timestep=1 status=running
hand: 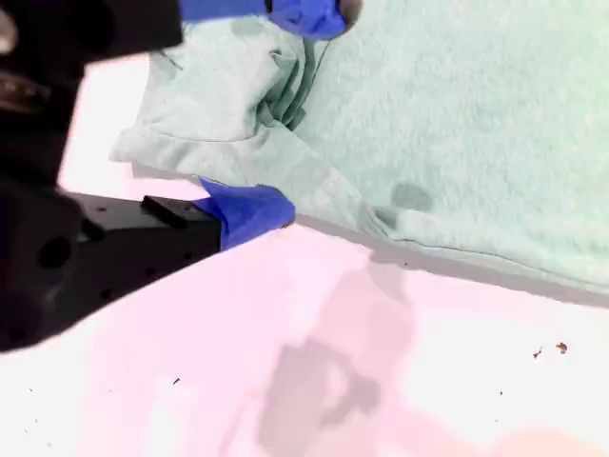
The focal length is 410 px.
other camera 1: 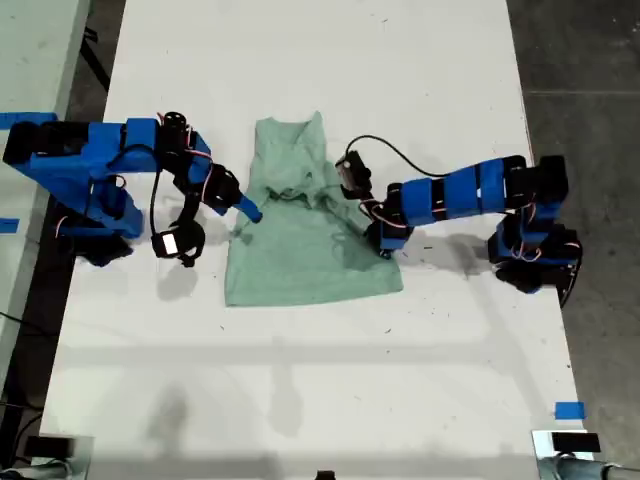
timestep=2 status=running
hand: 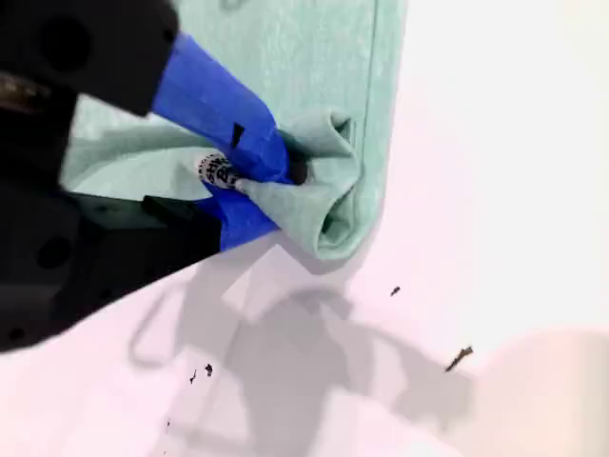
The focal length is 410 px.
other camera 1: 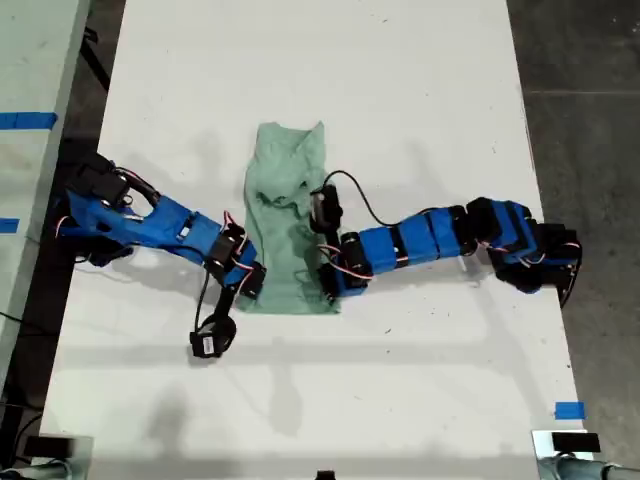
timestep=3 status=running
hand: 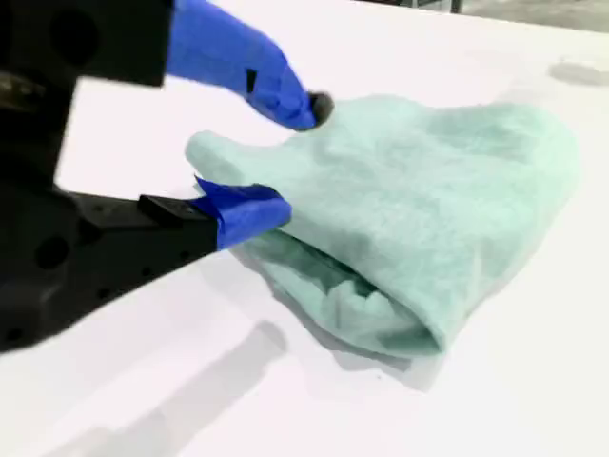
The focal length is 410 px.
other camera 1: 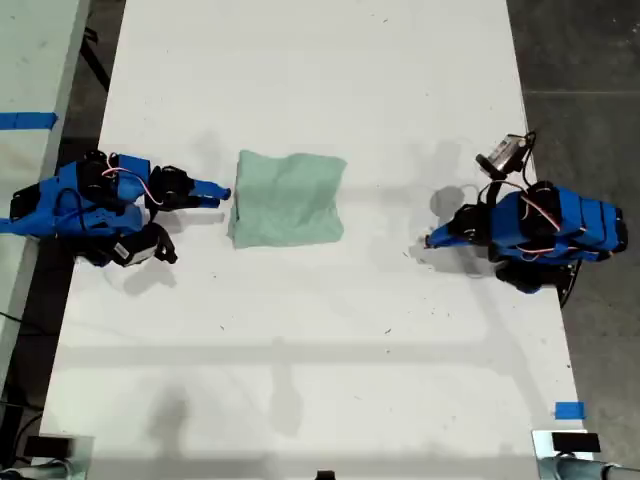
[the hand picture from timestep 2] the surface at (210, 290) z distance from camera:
138mm.
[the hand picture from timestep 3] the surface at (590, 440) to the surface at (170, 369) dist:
131mm.
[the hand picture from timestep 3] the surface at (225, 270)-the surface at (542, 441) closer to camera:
The surface at (542, 441).
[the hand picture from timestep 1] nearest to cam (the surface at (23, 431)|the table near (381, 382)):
The table near (381, 382).
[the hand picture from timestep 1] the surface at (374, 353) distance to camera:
154mm.
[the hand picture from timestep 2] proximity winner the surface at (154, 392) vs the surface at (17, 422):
The surface at (154, 392).
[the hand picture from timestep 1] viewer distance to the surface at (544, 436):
122mm.
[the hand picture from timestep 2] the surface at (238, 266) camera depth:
142mm.
